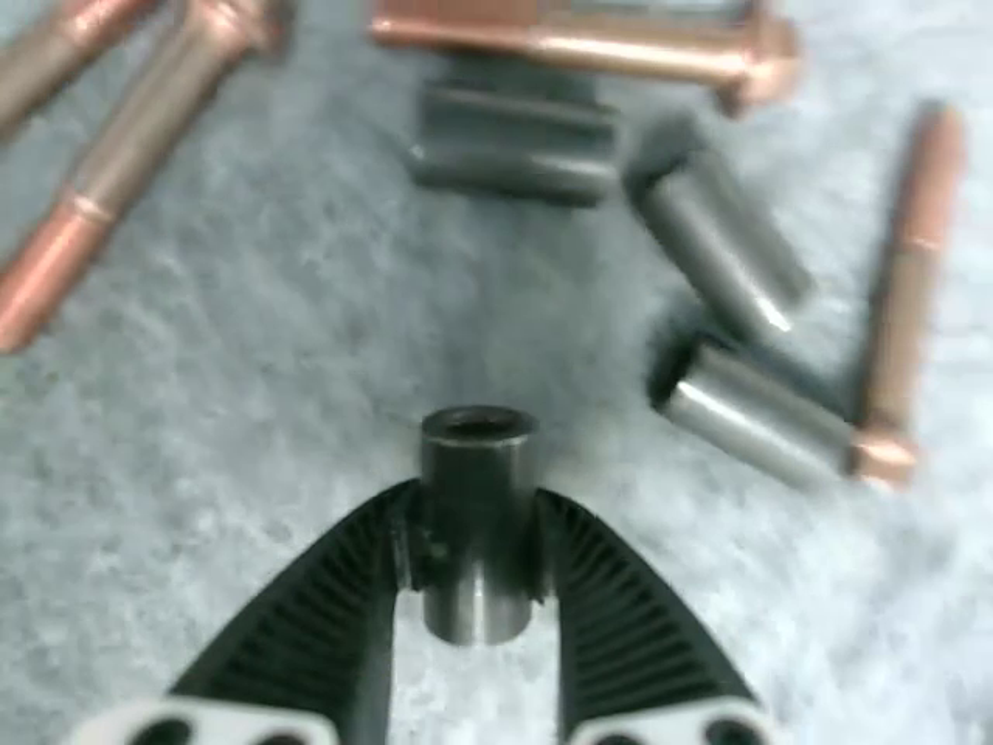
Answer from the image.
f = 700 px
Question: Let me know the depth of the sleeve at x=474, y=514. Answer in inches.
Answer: 4.2 in

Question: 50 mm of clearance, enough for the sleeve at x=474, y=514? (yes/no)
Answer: yes

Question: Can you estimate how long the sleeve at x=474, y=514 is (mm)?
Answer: 38 mm

